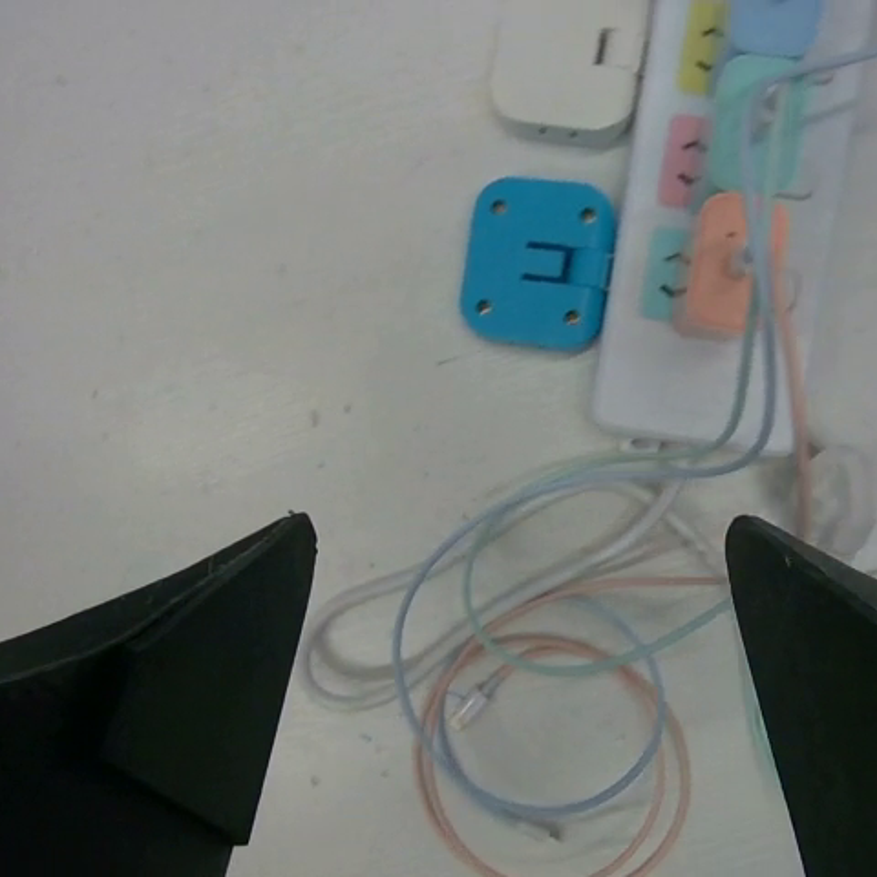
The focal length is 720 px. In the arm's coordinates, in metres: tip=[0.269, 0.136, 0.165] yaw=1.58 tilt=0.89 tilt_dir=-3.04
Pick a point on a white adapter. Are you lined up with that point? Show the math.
White adapter: at (563, 73)
Spot straight below the gripper: (563, 496)
Error right in the picture: about 0.001 m
Error up in the picture: about 0.173 m
Picture right, in the arm's axes = (cos(yaw), sin(yaw)) = (cos(1.58), sin(1.58)) = (-0.009, 1.000)
Picture up, in the arm's axes = (-sin(yaw), cos(yaw)) = (-1.000, -0.009)
Move = error right * picture right + error up * picture up = 0.001 * (-0.009, 1.000) + 0.173 * (-1.000, -0.009) = (-0.173, -0.001) m
Target = tip + move = (0.269, 0.136) + (-0.173, -0.001) = (0.096, 0.135) m
Length of the move = sqrt((-0.173)^2 + (-0.001)^2) = 0.173 m
Lined up (within 0.02 m)? 0.173 >= 0.02, so no
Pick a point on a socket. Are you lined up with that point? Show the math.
Socket: at (649, 375)
Spot straight below the gripper: (563, 496)
Error right in the picture: about 0.034 m
Error up in the picture: about 0.049 m
Picture right, in the arm's axes = (cos(yaw), sin(yaw)) = (cos(1.58), sin(1.58)) = (-0.009, 1.000)
Picture up, in the arm's axes = (-sin(yaw), cos(yaw)) = (-1.000, -0.009)
Move = error right * picture right + error up * picture up = 0.034 * (-0.009, 1.000) + 0.049 * (-1.000, -0.009) = (-0.049, 0.034) m
Target = tip + move = (0.269, 0.136) + (-0.049, 0.034) = (0.220, 0.170) m
Length of the move = sqrt((-0.049)^2 + 0.034^2) = 0.060 m
Lined up (within 0.02 m)? 0.060 >= 0.02, so no
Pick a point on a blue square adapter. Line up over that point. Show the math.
Blue square adapter: at (539, 265)
Spot straight below the gripper: (563, 496)
Error right in the picture: about -0.008 m
Error up in the picture: about 0.091 m
Picture right, in the arm's axes = (cos(yaw), sin(yaw)) = (cos(1.58), sin(1.58)) = (-0.009, 1.000)
Picture up, in the arm's axes = (-sin(yaw), cos(yaw)) = (-1.000, -0.009)
Move = error right * picture right + error up * picture up = -0.008 * (-0.009, 1.000) + 0.091 * (-1.000, -0.009) = (-0.091, -0.009) m
Target = tip + move = (0.269, 0.136) + (-0.091, -0.009) = (0.178, 0.127) m
Length of the move = sqrt((-0.091)^2 + (-0.009)^2) = 0.091 m
Already lined up (within 0.02 m)? 0.091 >= 0.02, so no
